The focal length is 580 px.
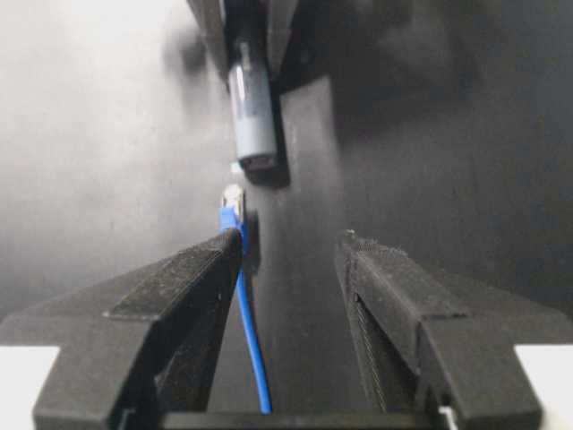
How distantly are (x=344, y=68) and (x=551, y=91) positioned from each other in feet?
0.371

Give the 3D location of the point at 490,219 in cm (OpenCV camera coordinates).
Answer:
(10.4, -0.2, 29.2)

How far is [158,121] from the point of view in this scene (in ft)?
1.114

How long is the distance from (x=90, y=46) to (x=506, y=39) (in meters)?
0.250

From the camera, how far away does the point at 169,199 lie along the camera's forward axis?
0.321 meters

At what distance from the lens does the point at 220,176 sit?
32.1 centimetres

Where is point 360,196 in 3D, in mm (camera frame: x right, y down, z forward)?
(41, -14, 305)

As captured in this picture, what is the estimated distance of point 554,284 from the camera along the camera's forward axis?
27.7 cm

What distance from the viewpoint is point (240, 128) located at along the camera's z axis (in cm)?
30.2

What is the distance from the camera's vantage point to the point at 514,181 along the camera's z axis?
0.975ft

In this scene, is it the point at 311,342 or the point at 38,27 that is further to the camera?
the point at 38,27

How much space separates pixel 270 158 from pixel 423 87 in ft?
0.312

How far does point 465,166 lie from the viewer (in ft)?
0.997

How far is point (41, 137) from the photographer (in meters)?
0.347

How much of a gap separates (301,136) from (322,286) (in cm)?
8.6

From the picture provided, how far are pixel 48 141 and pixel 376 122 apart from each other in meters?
0.192

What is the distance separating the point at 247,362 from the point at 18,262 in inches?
5.55

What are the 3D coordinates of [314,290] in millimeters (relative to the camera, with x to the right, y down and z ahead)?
(16, 34, 291)

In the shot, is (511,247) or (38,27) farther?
(38,27)

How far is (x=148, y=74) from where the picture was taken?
0.352 metres
